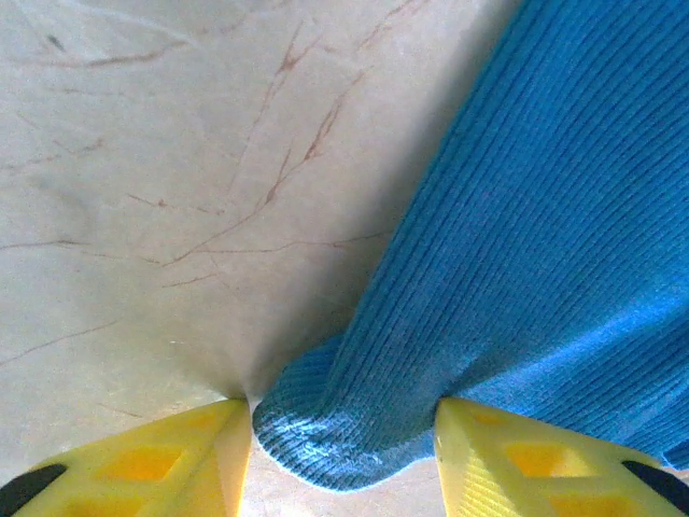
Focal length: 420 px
Q: Where in the image do you see the blue cloth, and how far from the camera (in millimetres)? Format: JSON
A: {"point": [539, 217], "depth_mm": 73}
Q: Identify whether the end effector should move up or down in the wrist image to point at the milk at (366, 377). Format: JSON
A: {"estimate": null}
